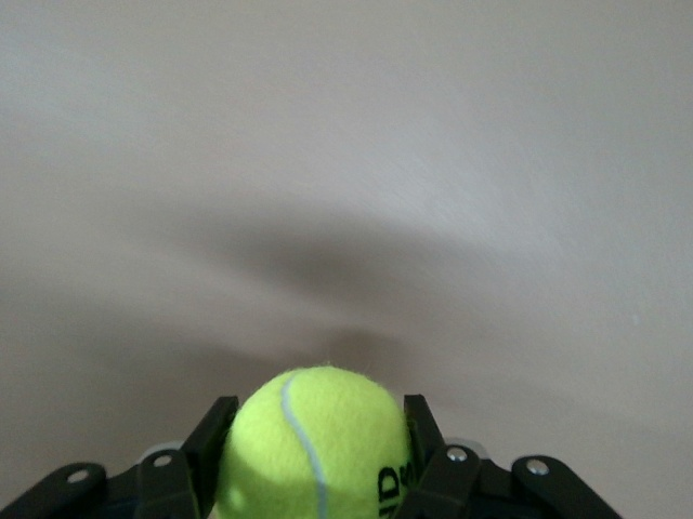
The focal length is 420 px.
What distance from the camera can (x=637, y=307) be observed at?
0.758 feet

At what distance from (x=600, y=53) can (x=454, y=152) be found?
91 millimetres

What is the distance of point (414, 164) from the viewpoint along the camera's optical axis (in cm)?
23.5

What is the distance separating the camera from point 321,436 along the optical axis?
4.46 inches

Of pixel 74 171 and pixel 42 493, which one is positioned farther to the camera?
pixel 74 171

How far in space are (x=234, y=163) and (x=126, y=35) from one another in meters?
0.098

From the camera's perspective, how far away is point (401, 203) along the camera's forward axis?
0.778 ft

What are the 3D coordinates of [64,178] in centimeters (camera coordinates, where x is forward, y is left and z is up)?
(25.3, 17.4, 5.0)

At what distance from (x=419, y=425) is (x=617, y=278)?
168mm

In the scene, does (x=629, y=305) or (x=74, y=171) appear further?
(x=74, y=171)

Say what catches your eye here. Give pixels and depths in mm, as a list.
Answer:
- ball (315, 442): 112 mm

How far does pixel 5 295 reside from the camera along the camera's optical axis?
263mm

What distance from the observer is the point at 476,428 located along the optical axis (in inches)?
9.66

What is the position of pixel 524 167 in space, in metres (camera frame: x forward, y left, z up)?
(0.229, -0.096, 0.052)

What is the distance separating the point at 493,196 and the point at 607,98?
0.256 feet

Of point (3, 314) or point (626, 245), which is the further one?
point (3, 314)

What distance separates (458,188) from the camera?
0.767 feet

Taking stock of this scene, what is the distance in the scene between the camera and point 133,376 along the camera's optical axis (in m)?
0.262
